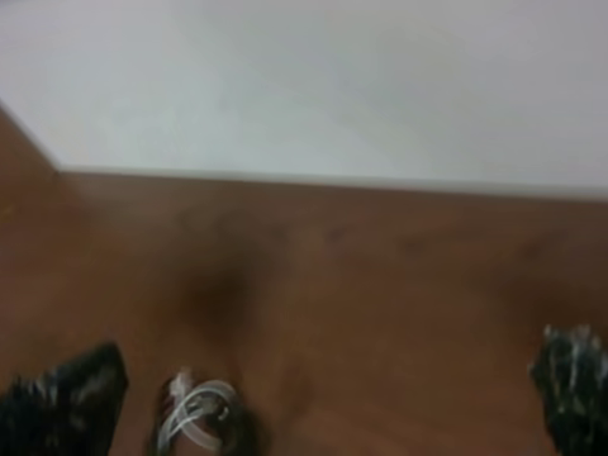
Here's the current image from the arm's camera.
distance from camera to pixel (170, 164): 0.81 metres
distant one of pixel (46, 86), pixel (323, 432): pixel (46, 86)
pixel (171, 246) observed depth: 0.65 metres
